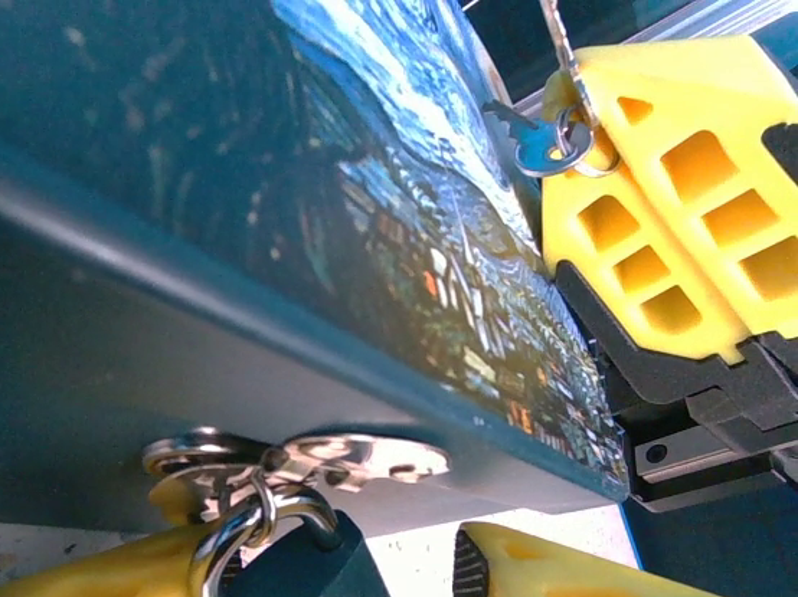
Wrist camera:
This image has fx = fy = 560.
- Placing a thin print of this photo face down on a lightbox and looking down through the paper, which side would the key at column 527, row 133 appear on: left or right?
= left
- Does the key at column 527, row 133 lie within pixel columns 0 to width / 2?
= no
